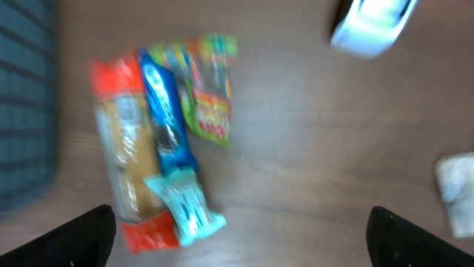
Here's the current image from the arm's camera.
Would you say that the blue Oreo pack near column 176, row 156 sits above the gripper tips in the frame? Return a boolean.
true
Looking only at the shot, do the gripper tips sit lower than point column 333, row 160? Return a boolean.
true
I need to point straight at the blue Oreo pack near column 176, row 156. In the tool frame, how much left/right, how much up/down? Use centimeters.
left: 9.3 cm, down: 12.1 cm
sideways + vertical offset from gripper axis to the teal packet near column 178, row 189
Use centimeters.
left: 8.6 cm, down: 15.7 cm
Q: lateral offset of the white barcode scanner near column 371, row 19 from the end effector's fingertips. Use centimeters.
right: 20.3 cm
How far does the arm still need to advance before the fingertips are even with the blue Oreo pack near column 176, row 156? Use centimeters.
24.4 cm
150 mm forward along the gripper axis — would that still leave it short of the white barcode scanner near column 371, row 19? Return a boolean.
true
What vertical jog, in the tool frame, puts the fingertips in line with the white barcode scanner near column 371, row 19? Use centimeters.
up: 6.8 cm
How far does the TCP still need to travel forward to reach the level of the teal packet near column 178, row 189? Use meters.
0.211 m
